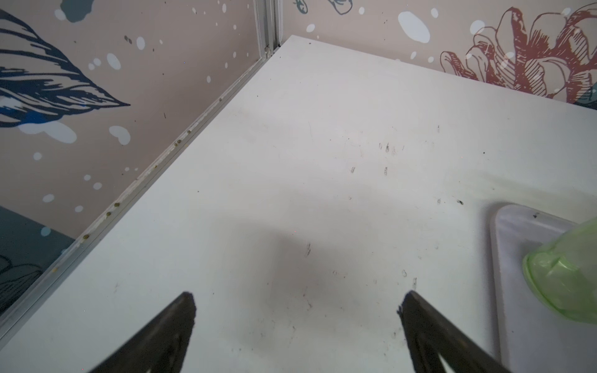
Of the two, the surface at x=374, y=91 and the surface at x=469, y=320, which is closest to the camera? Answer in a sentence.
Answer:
Of the surface at x=469, y=320 and the surface at x=374, y=91, the one nearer the lens is the surface at x=469, y=320.
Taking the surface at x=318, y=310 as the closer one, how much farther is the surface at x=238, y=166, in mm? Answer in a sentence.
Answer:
Relative to the camera, the surface at x=238, y=166 is deeper than the surface at x=318, y=310 by 79 mm.
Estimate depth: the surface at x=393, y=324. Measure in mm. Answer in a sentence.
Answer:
Seen from the camera, the surface at x=393, y=324 lies at a depth of 171 mm.
